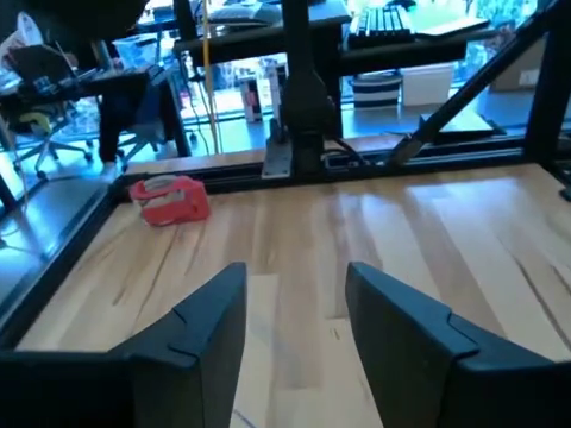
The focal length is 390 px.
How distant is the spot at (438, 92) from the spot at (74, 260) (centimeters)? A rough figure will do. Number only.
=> 293
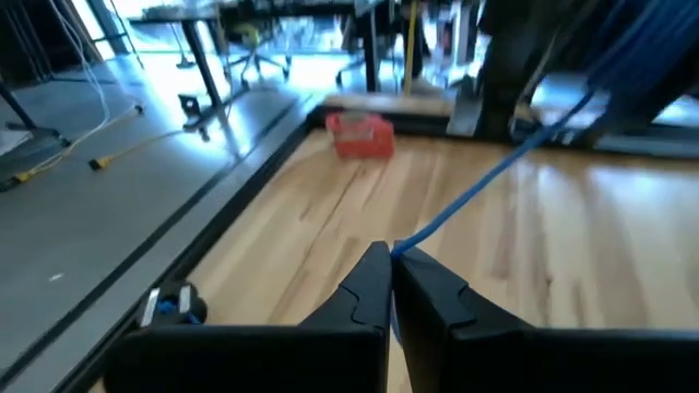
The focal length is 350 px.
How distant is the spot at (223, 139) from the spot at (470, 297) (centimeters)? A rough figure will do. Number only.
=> 273
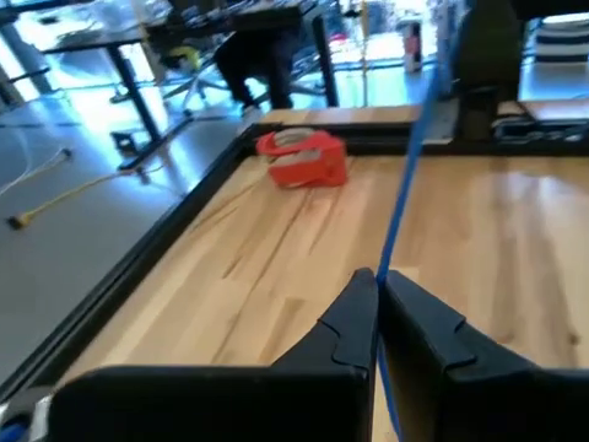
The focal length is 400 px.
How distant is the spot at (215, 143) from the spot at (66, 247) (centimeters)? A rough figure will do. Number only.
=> 125
